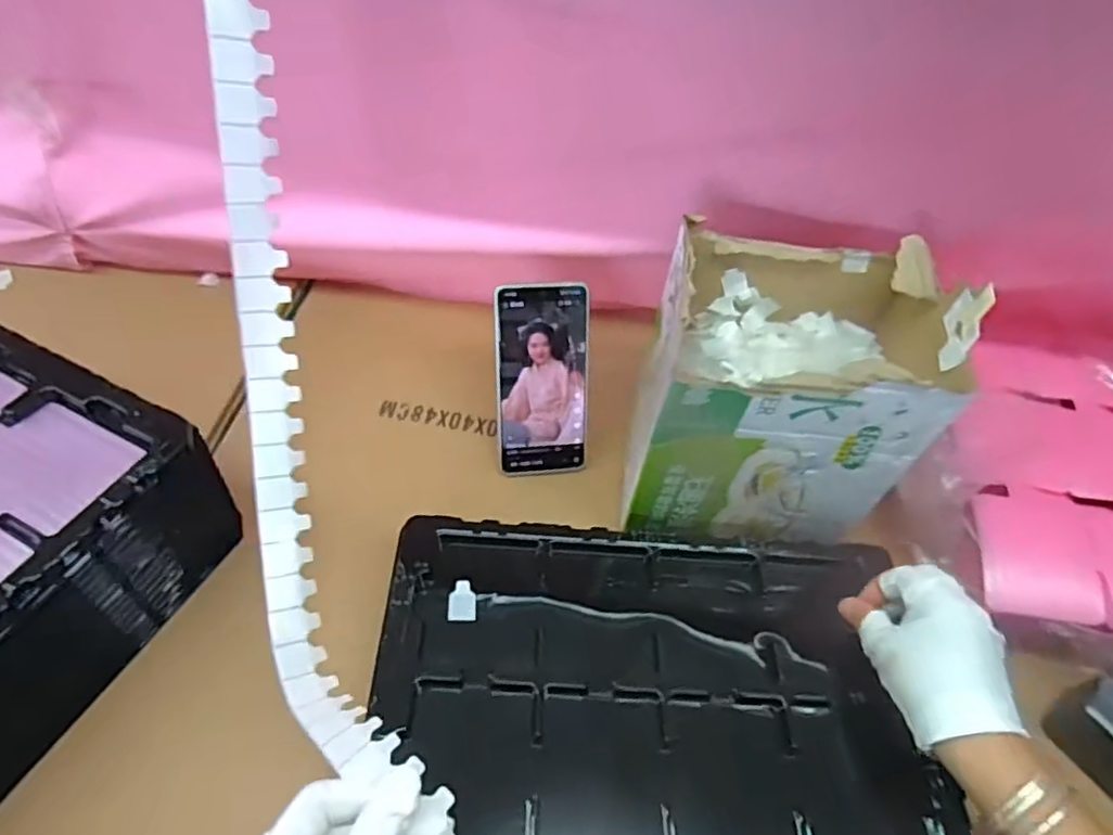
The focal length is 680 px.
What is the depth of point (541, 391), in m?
0.578
